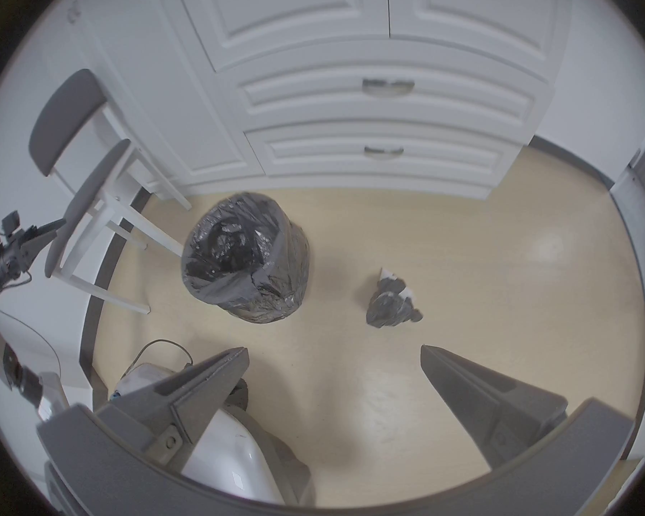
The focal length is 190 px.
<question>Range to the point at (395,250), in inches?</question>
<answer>Approximately 20.2 in.</answer>
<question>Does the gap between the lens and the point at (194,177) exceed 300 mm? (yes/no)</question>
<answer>Yes</answer>
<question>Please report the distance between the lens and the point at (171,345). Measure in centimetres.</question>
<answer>It's about 50.3 cm away.</answer>
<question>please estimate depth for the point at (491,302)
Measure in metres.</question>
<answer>Looks like 0.397 m.</answer>
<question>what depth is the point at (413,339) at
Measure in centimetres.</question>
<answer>Looks like 40.8 cm.</answer>
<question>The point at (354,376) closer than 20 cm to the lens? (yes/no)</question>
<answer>No</answer>
